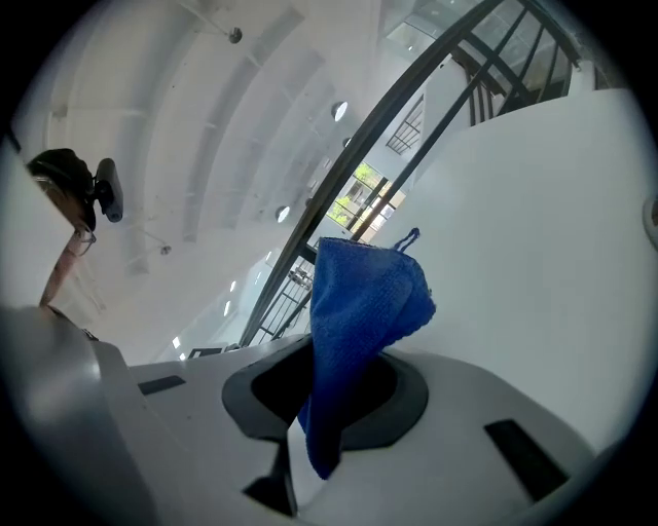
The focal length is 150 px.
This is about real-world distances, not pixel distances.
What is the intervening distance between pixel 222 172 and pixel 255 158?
108.5 cm

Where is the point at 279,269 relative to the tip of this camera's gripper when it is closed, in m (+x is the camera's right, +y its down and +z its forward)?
(-0.260, -0.005, 0.699)

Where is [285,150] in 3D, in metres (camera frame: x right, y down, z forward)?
(-1.450, -3.647, 4.412)

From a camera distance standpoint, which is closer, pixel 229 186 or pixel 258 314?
pixel 258 314

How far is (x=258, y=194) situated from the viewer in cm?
485.1

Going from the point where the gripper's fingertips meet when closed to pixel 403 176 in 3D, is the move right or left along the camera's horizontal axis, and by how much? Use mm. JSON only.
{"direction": "right", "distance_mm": 318}

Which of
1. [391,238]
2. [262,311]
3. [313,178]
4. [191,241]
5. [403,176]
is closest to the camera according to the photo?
[391,238]

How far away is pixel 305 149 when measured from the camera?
5195 mm

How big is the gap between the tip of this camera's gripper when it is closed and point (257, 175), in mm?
5409

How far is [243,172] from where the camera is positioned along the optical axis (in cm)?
366.9

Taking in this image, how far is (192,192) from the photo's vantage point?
8.759 ft

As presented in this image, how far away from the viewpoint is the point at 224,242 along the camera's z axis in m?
4.43

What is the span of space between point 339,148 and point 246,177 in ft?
14.85

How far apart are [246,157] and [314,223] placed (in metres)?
4.32

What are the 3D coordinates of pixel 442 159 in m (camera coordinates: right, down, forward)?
(0.336, -0.300, 0.352)

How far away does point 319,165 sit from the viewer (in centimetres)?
665.6

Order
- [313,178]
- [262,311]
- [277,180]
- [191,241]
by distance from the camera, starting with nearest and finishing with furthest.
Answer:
1. [262,311]
2. [191,241]
3. [277,180]
4. [313,178]

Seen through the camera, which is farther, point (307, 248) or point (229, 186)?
point (229, 186)

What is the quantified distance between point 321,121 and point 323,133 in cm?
60.4

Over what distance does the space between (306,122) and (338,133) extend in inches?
83.43

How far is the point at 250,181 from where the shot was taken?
4.13 m

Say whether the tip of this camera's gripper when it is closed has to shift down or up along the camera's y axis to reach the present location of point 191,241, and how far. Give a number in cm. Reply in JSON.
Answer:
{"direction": "up", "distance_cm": 56.3}

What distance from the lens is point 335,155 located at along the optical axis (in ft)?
20.79

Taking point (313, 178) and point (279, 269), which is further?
point (313, 178)

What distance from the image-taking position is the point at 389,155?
6.42m

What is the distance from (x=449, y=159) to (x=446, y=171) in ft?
0.18

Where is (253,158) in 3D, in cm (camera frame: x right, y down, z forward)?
(-212.1, -286.0, 364.6)
